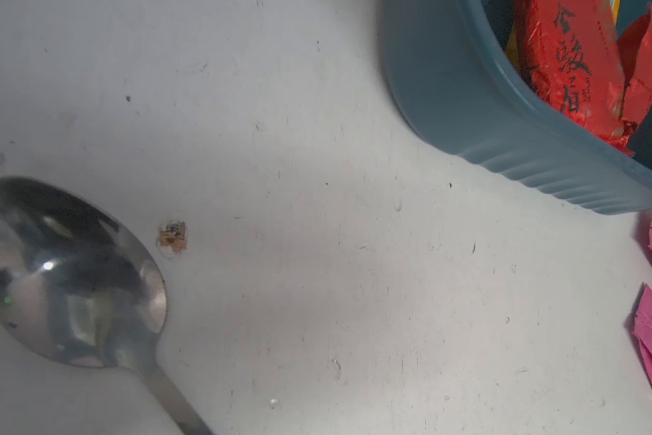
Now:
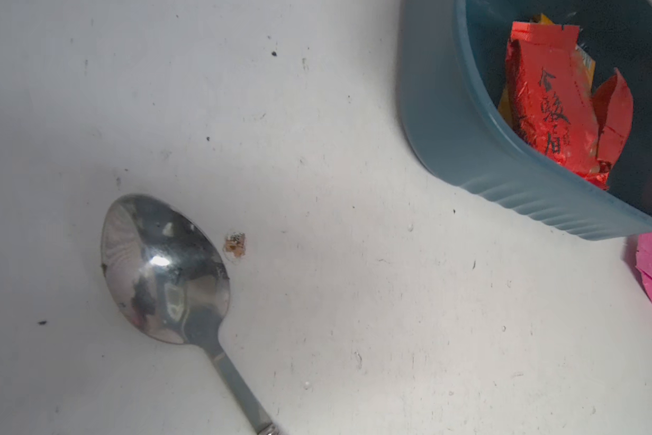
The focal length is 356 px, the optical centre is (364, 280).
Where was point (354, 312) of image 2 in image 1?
[331, 312]
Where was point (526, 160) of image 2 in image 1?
[541, 121]
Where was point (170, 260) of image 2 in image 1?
[71, 267]
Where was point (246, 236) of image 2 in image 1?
[187, 225]
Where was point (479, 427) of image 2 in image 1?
[479, 431]
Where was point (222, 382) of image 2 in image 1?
[162, 409]
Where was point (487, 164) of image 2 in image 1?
[491, 127]
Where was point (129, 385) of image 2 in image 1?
[35, 424]
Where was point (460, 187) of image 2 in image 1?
[457, 156]
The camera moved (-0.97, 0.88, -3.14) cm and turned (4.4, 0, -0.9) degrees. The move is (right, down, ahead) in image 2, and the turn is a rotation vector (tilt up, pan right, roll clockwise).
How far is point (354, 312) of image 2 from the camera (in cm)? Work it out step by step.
In image 1: (331, 312)
Lens distortion: small
Corrected for the turn = (331, 312) rotated by (-4.4, 0, 0.9) degrees = (330, 339)
Disparity in y = 339 − 312 = 27 px
Pixels from centre = 339 − 280 = 59 px
Depth = (focal length × move down − pixels from centre × move ahead) ÷ disparity = (356 × 0.88 − 59 × (-3.14)) ÷ 27 = (313.28 − (-185.26)) ÷ 27 = 498.54 ÷ 27 = 18.5 cm
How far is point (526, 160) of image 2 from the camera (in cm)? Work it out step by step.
In image 1: (541, 121)
Lens distortion: small, but non-square pixels can throw off triangulation
Depth ≈ 17.4 cm
